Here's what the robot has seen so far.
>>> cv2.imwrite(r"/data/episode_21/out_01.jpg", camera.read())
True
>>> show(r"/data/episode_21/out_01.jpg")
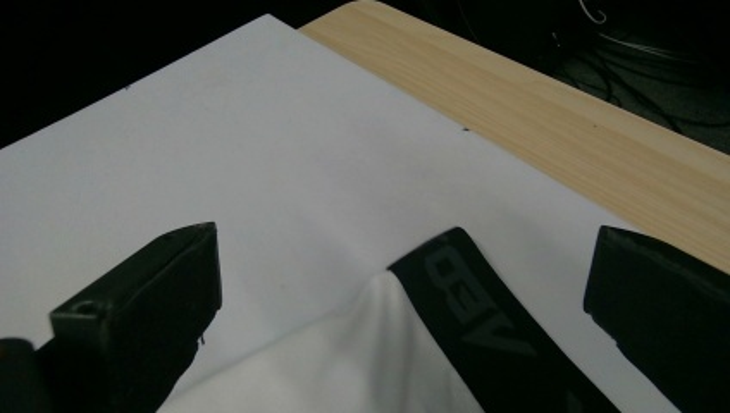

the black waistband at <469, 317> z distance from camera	14.2cm.
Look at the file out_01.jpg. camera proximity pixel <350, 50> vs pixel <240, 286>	Pixel <240, 286>.
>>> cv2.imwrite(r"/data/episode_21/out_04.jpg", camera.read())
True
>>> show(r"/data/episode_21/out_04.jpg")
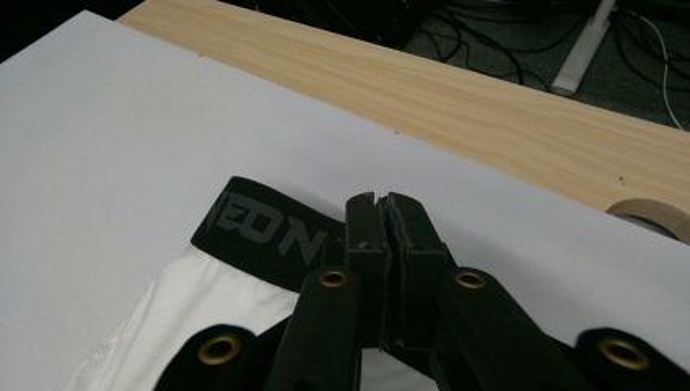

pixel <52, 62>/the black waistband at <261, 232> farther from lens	Pixel <52, 62>.
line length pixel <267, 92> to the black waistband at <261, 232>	12.9cm.
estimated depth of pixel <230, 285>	18.2cm.
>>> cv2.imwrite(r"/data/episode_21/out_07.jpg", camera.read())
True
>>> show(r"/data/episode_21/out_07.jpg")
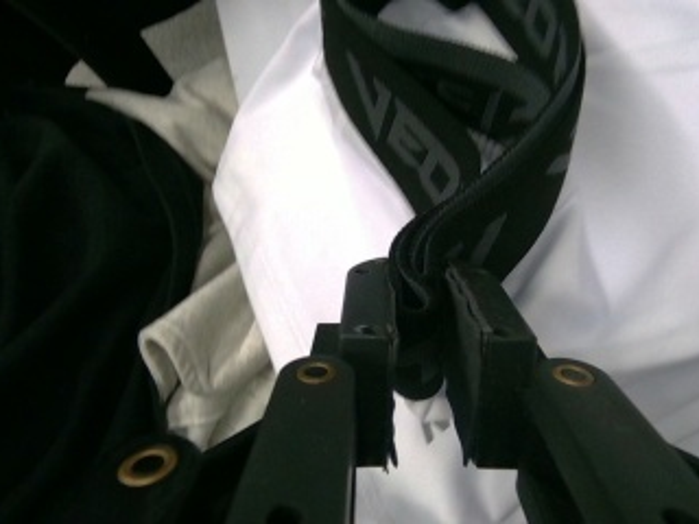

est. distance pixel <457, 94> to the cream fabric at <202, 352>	18.3cm.
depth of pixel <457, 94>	13.5cm.
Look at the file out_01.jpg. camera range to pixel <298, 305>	15.7cm.
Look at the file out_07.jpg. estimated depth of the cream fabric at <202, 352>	24.9cm.
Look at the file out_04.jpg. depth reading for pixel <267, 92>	27.1cm.
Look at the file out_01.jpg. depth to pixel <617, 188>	20.2cm.
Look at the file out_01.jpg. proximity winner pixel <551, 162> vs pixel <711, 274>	Pixel <711, 274>.
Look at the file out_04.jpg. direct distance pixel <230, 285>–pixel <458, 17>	151.8cm.
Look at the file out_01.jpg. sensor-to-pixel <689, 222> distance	18.6cm.
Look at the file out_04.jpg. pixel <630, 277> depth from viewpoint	15.8cm.
